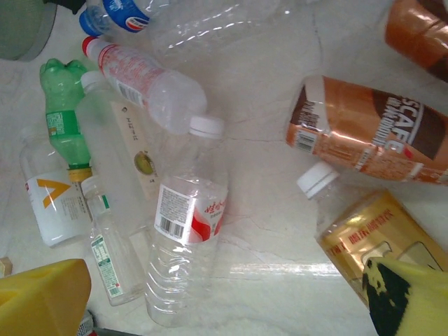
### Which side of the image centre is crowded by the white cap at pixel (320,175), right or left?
Right.

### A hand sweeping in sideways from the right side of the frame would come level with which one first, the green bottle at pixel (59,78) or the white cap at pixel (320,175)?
The white cap.

